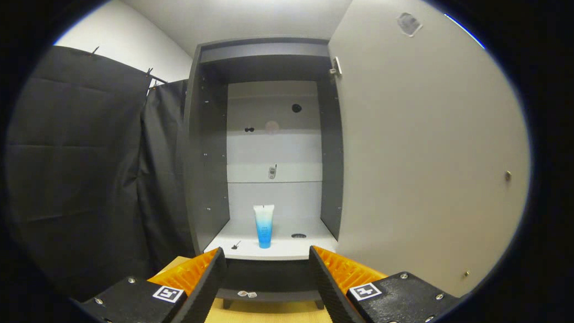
The camera sees point (x=140, y=94) at a depth of 31.5 in.
Given point (x=328, y=268) and point (x=180, y=222), the farther one from the lens is point (x=180, y=222).
The z-distance from the camera to point (x=158, y=143) is 35.1 in.
The camera is separated from point (x=226, y=140) by 27.3 in.
From the lens, point (x=183, y=217) is about 35.2 in away.
